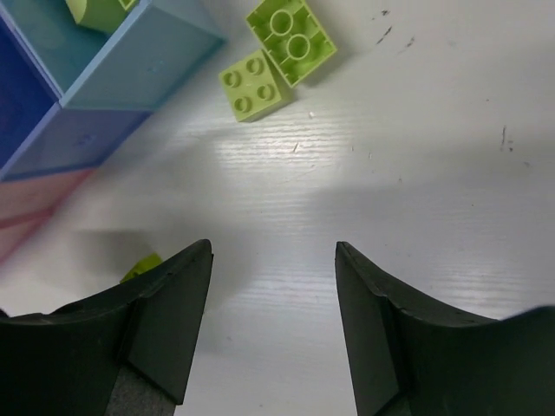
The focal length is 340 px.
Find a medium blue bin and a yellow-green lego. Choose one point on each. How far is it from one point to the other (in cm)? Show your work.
Medium blue bin: pixel (130, 69), depth ≈ 18.2 cm
Yellow-green lego: pixel (255, 88), depth ≈ 19.7 cm
Gap across the image ≈ 6.6 cm
Depth gap = 19.7 − 18.2 = 1.5 cm
Straight-line distance = √(gap across the image² + depth gap²) = √(6.6² + 1.5²) = 6.8 cm
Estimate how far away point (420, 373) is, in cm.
5.8
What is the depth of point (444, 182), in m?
0.194
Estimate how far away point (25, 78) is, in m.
0.257
